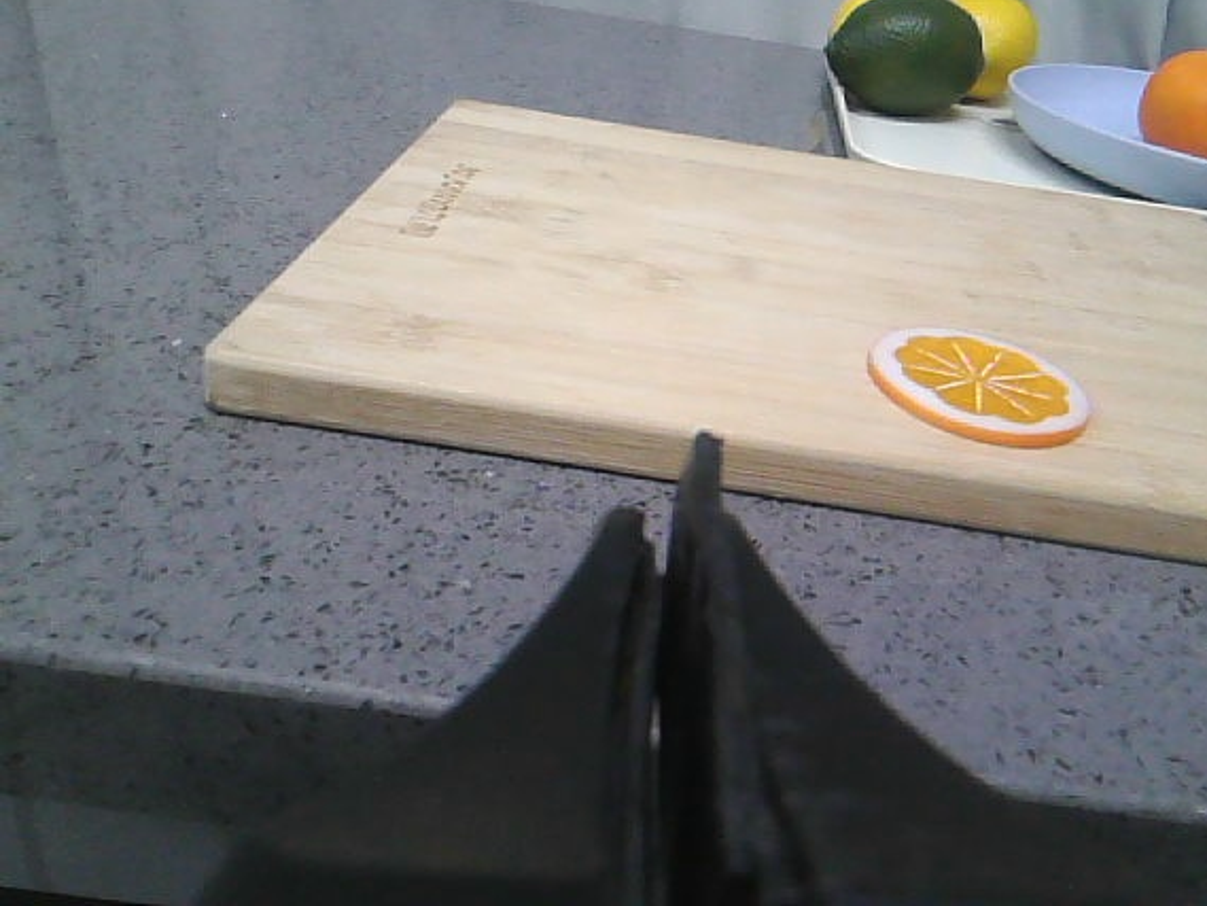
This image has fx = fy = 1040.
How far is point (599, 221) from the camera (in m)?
0.354
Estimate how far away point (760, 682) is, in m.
0.080
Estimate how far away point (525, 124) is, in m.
0.436
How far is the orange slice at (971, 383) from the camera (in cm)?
26.3
